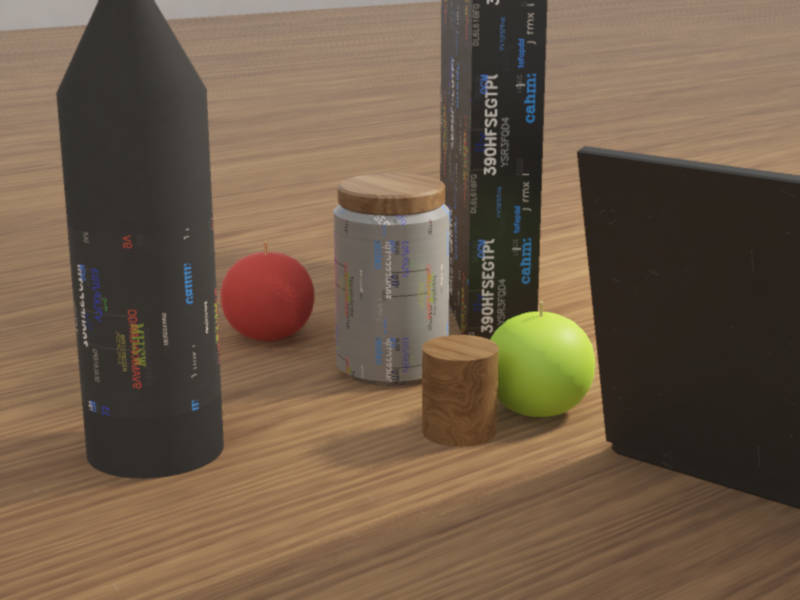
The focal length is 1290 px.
I want to know how far the jar near (x=389, y=275) is from the camera.
=> 91.0 centimeters
From where the camera sits, does the cylinder near (x=459, y=390) lie nearer than the point at (x=229, y=341)? (yes/no)
=> yes
Which is nearer to us in this shot, the point at (x=584, y=287) or the point at (x=697, y=272)?
=> the point at (x=697, y=272)
Find the distance between the point at (x=733, y=232) and the camera.
=> 69.0 centimeters
Along the viewing direction, how far away is the point at (x=181, y=418)?
=> 79.0 centimeters
